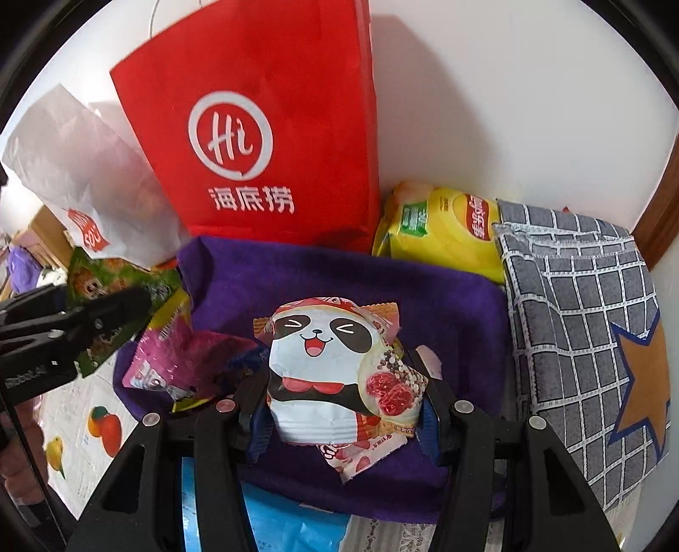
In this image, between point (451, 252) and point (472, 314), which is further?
point (451, 252)

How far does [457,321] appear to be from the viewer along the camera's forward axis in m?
0.22

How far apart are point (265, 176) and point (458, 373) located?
228 millimetres

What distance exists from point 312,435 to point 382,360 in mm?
33

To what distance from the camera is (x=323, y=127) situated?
150 mm

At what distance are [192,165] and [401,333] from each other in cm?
24.7

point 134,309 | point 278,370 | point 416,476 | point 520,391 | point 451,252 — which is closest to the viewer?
point 278,370

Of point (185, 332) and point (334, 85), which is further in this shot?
point (185, 332)

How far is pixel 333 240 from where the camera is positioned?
24.1cm

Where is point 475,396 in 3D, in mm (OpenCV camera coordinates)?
(96, 79, 164)

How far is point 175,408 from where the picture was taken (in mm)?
171

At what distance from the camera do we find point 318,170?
0.18 metres

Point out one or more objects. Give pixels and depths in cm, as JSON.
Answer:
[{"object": "panda snack packet", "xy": [331, 374], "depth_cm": 7.6}, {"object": "red-and-white wrapper", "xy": [361, 457], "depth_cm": 14.9}]

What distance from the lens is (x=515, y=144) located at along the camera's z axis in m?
0.21

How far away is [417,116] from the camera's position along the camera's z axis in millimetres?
224

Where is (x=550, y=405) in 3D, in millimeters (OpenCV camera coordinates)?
(144, 81, 127)

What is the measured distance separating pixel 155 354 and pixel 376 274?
0.678 ft

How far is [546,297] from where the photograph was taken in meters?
0.18
